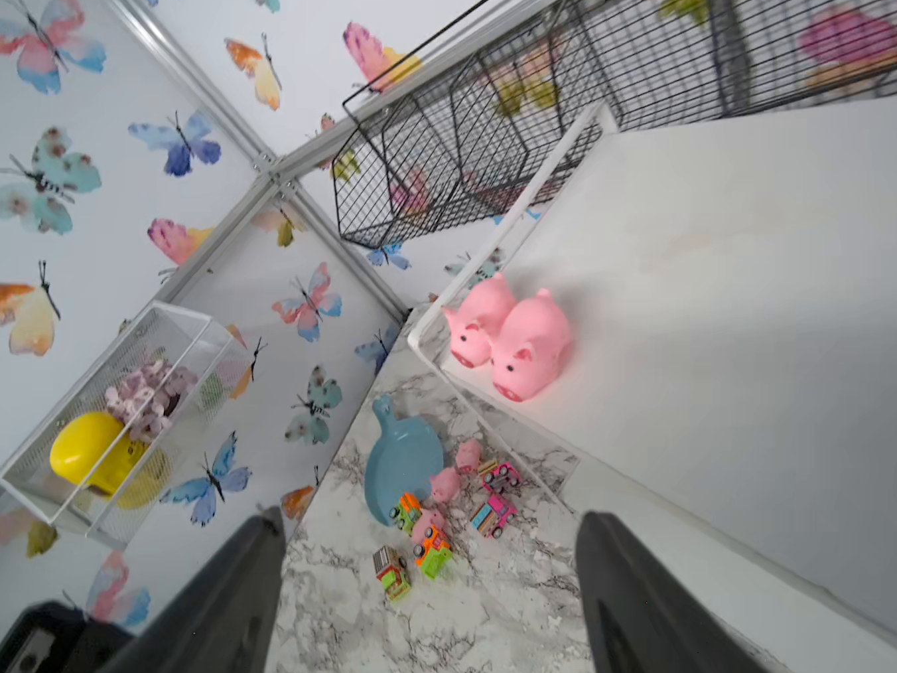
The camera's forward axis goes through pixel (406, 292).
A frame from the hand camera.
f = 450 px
[request] camera frame is x right, y down, z forward. where is the pig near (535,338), in inches?
[reply] (2.1, 0.8, 7.9)
